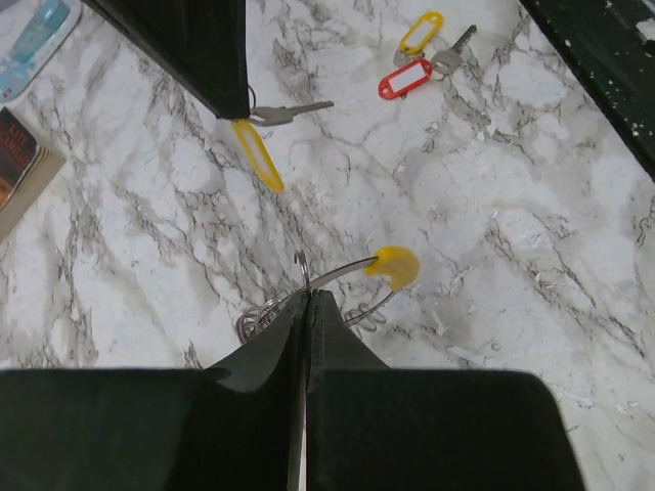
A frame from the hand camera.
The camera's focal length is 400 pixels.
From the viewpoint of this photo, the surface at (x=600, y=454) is 25 centimeters away.
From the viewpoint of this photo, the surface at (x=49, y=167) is 44 centimeters away.
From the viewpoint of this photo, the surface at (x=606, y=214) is 28 centimeters away.
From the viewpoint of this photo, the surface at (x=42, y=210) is 44 centimeters away.
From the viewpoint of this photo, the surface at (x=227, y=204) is 37 centimeters away.
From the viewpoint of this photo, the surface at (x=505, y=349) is 28 centimeters away.
